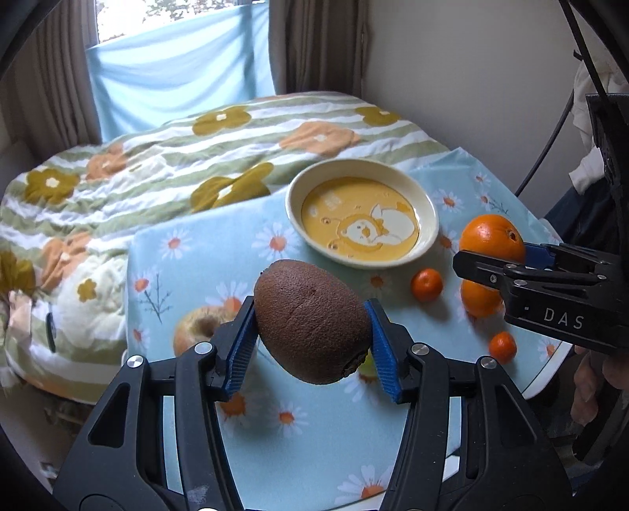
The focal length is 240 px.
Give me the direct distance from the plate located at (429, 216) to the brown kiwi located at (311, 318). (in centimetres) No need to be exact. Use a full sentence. The plate located at (429, 216) and the brown kiwi located at (311, 318) sit about 26 cm from each other.
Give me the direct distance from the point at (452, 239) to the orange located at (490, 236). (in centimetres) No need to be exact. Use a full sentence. The point at (452, 239) and the orange located at (490, 236) sit about 20 cm from each other.
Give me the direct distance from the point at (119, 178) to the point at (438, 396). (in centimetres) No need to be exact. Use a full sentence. The point at (119, 178) and the point at (438, 396) sit about 104 cm from each other.
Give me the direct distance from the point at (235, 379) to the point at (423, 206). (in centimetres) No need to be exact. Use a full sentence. The point at (235, 379) and the point at (423, 206) sit about 32 cm from each other.
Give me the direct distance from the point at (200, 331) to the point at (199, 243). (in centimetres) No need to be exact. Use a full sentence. The point at (200, 331) and the point at (199, 243) sit about 15 cm from each other.
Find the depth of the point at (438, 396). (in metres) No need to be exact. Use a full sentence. The estimated depth of the point at (438, 396) from the camera is 0.05 m.
